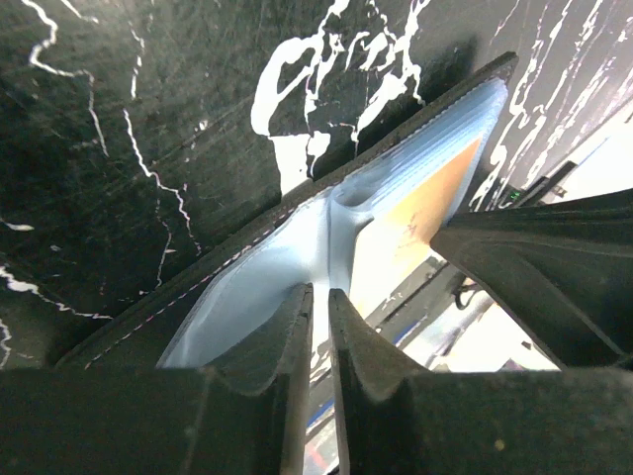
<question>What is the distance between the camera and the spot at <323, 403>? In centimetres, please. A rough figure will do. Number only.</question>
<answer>33</answer>
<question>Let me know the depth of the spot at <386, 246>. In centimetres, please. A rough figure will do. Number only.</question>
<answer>15</answer>
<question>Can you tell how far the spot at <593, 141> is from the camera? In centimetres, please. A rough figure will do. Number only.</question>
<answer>49</answer>
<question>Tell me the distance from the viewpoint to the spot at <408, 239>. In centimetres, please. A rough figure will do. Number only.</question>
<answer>16</answer>
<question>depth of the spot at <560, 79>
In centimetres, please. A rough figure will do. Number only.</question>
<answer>23</answer>
